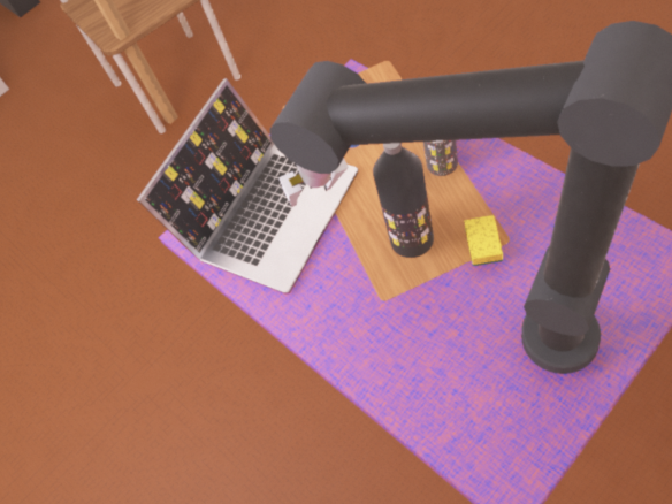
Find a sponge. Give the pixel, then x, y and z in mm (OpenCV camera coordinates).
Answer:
[483,241], at (282, -21, 1406)

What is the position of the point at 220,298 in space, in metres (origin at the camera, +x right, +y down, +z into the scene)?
(-0.390, 0.156, 2.517)

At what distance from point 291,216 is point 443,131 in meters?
0.73

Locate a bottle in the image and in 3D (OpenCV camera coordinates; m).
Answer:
(404, 200), at (0.119, -0.089, 1.284)

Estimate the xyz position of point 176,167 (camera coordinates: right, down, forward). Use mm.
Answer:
(-313, -166, 1457)

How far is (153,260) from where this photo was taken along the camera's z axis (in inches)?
104.36

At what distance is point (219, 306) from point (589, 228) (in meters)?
1.75

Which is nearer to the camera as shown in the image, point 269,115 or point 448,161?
point 448,161

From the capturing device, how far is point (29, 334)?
2.59 m

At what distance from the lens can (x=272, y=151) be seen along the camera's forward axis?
1.65m

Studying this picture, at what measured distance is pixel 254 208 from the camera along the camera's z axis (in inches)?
61.89

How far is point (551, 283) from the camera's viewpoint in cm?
108.9

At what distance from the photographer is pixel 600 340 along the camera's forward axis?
1.27 metres

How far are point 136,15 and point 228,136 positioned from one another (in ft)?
4.42

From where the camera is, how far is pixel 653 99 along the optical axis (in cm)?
69.7

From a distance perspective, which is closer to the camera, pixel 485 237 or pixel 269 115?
pixel 485 237

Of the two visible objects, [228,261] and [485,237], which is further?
[228,261]

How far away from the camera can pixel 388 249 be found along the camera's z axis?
147.4 centimetres

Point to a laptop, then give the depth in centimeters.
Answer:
[239, 197], 159.7 centimeters

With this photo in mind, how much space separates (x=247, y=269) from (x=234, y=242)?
7.7 centimetres
